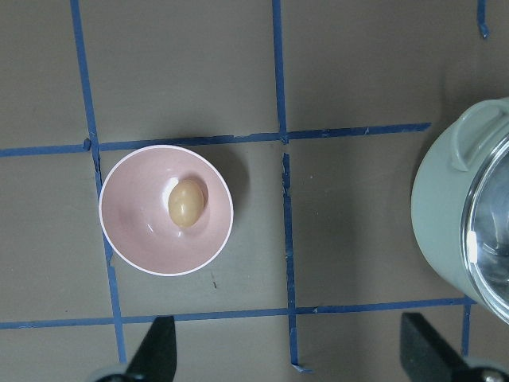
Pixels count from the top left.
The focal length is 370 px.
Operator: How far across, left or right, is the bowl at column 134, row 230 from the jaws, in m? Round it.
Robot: left by 0.16 metres
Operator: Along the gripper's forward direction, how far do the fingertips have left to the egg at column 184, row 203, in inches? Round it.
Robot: approx. 11 inches
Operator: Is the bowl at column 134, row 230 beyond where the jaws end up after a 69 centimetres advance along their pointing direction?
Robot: nope
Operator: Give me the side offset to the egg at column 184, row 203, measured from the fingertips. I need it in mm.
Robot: left by 98 millimetres
